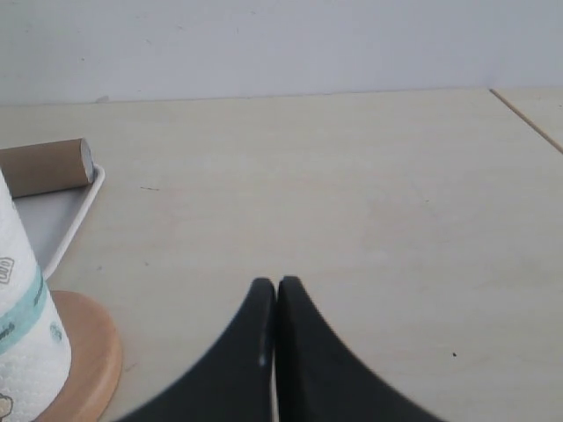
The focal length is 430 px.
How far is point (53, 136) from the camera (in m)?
0.566
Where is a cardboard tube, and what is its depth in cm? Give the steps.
Location: (54, 166)
Endpoints: (43, 143), (50, 191)
Size in pixels = sqrt((50 - 43)**2 + (191 - 143)**2) = 49 px
Actual size ~ 4.9 cm
Depth = focal length * actual size / size in pixels = 430 * 4.9 / 49 = 43.0 cm
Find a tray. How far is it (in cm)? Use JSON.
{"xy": [51, 217], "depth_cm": 42.4}
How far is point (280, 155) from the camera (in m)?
0.514
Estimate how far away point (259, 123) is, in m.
0.587
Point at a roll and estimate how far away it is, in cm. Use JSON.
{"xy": [33, 342], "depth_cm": 21.9}
